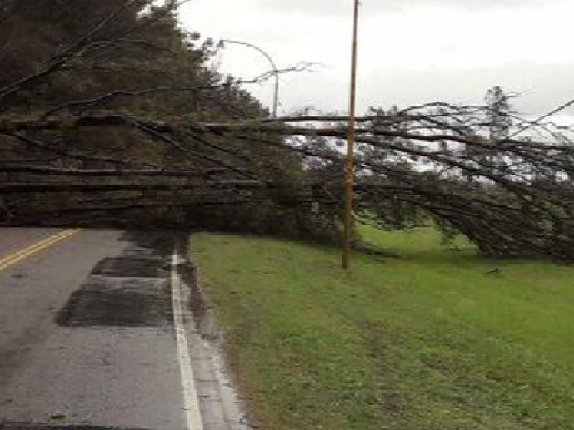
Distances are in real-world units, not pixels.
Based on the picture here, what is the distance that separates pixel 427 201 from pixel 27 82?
10844mm

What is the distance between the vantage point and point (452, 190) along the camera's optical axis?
85.6 feet

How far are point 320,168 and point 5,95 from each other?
28.7 feet

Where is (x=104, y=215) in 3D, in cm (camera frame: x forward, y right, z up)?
(3096, -544, -4)

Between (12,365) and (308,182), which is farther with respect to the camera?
(308,182)

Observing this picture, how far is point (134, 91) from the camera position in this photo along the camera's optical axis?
2638 centimetres

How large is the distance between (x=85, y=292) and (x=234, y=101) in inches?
529

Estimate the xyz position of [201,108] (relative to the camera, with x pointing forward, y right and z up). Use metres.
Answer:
(27.70, -2.28, 2.84)

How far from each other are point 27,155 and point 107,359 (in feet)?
70.4

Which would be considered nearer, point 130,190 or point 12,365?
point 12,365

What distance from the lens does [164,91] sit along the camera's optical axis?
2634 centimetres

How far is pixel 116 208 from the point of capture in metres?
30.6

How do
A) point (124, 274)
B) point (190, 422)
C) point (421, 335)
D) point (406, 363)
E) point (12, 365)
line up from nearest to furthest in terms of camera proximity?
point (190, 422) → point (12, 365) → point (406, 363) → point (421, 335) → point (124, 274)

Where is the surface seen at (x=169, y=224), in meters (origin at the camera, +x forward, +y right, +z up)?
(31.36, -3.53, -0.28)

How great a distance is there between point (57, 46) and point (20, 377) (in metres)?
27.6

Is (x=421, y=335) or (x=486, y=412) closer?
(x=486, y=412)

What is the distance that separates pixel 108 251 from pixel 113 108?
627 centimetres

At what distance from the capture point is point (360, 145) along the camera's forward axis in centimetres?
2615

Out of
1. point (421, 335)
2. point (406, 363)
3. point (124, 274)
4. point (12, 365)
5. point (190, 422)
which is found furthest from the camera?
point (124, 274)

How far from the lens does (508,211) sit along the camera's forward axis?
2584 cm

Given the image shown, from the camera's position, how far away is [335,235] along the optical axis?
98.2 ft

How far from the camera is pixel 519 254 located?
27.6 meters

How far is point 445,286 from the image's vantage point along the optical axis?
73.0ft
